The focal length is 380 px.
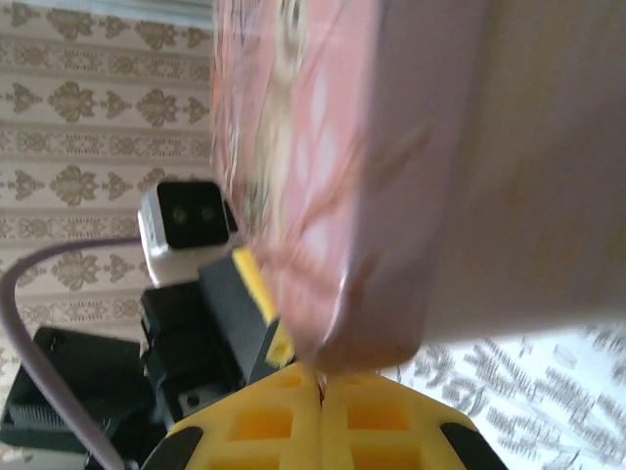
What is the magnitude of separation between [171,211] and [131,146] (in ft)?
1.767

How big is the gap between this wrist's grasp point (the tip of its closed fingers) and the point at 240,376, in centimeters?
9.8

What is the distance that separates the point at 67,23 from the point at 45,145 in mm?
210

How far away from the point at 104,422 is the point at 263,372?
11.3 centimetres

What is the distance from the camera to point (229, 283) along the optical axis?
169mm

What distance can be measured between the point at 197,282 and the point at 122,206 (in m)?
0.544

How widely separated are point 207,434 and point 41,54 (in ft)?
2.585

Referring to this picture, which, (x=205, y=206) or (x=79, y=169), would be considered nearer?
(x=205, y=206)

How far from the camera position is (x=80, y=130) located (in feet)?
2.112

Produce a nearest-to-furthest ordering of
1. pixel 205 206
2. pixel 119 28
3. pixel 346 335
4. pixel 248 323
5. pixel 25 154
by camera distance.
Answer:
pixel 346 335 → pixel 248 323 → pixel 205 206 → pixel 25 154 → pixel 119 28

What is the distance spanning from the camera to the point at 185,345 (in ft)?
0.598

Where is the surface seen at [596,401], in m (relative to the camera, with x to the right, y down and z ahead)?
(0.077, 0.046, 0.103)

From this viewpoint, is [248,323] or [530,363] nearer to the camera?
[530,363]

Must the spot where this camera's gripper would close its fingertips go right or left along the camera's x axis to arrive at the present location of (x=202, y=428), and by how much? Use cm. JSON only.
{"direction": "left", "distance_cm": 2.0}

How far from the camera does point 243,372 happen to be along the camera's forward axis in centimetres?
17.8

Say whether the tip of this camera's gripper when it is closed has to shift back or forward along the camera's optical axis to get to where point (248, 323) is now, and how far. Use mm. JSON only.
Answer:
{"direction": "forward", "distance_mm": 68}

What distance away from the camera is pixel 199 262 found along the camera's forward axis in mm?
222

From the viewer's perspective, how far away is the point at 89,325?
0.644m

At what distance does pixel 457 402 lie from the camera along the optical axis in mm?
158

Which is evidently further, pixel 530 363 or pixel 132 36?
pixel 132 36

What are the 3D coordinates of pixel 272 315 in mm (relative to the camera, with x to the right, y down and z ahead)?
(-17, 32, 151)

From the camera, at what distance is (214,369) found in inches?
7.31

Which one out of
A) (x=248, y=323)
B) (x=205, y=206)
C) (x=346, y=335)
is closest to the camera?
(x=346, y=335)

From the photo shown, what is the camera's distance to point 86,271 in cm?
64.4

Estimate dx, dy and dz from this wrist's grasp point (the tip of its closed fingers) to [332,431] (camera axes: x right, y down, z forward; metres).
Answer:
(0.001, -0.004, -0.032)

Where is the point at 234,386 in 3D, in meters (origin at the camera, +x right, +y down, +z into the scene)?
(-0.039, 0.072, 0.181)

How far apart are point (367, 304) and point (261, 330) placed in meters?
0.105
